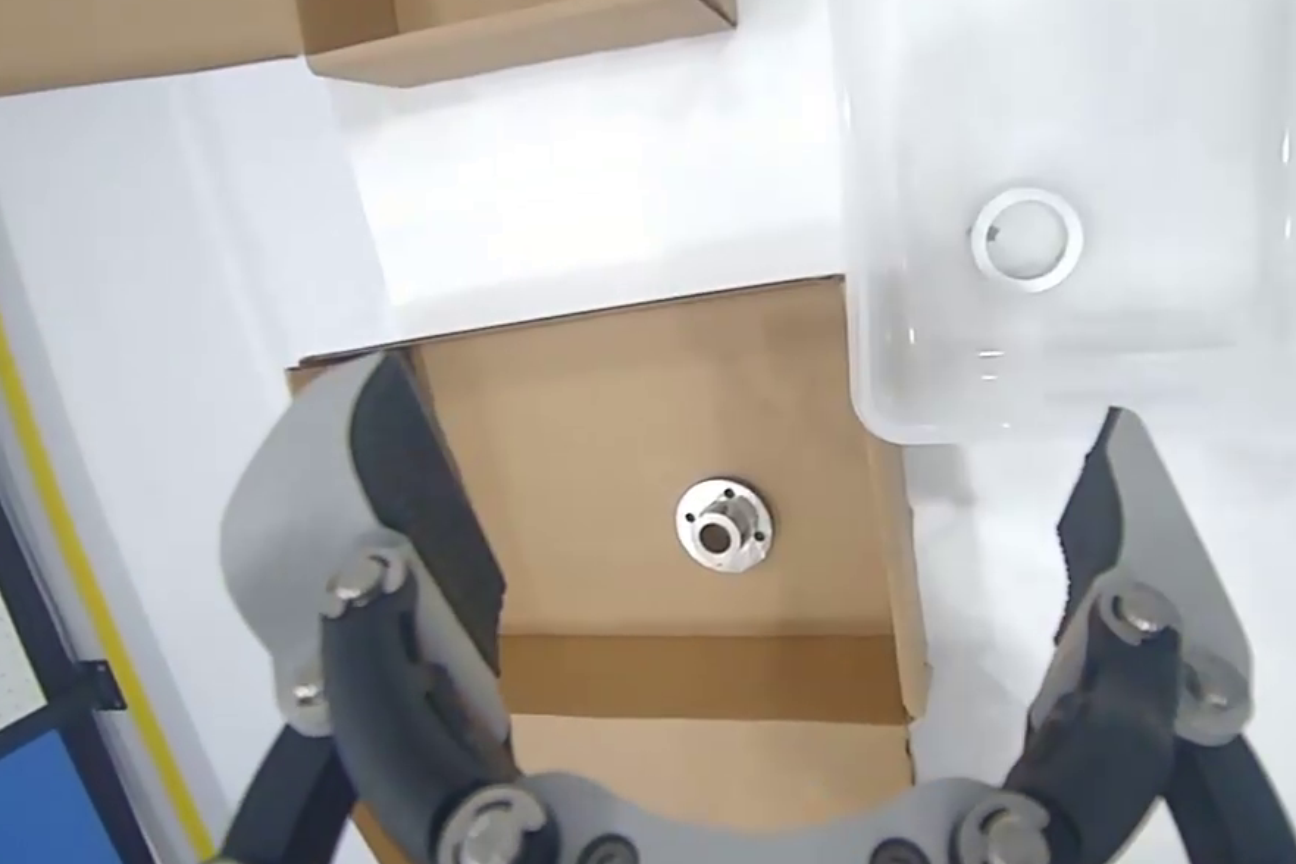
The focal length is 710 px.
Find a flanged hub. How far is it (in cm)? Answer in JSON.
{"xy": [722, 523], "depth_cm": 38.5}
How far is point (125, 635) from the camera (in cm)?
139.2
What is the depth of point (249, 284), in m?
1.091
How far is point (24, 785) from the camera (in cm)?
120.6
